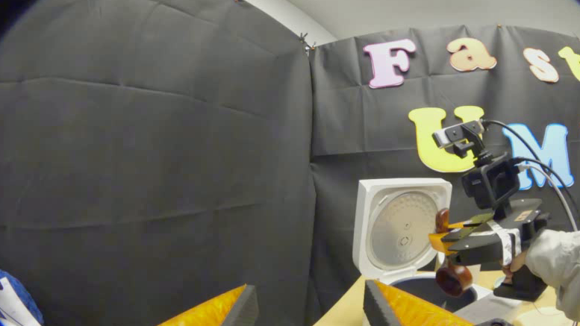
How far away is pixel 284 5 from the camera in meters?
2.242

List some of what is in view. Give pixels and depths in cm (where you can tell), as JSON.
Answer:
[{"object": "white rice cooker", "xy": [399, 232], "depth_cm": 48.5}, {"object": "dark wooden spoon", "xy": [454, 278]}]

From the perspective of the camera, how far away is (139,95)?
2.076 ft

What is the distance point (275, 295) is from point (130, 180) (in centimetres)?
80.8

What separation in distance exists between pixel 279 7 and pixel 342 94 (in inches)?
73.57

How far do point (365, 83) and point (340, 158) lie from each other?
0.497 meters

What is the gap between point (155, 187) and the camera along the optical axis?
2.135ft

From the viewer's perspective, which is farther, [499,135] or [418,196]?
[499,135]

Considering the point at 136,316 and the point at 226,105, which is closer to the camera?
the point at 136,316

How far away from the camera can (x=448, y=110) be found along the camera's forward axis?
2.988ft

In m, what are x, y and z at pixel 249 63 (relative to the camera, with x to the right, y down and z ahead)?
(-0.195, -0.545, 1.040)

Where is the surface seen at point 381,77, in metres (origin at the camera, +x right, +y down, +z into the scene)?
(0.482, -0.540, 1.152)

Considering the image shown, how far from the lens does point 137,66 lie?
624 millimetres

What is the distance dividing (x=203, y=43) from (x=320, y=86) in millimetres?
760

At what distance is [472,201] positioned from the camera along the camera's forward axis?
0.778 meters

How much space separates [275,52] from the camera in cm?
119.6

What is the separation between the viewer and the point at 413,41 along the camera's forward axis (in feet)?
3.502

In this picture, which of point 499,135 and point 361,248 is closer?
point 361,248
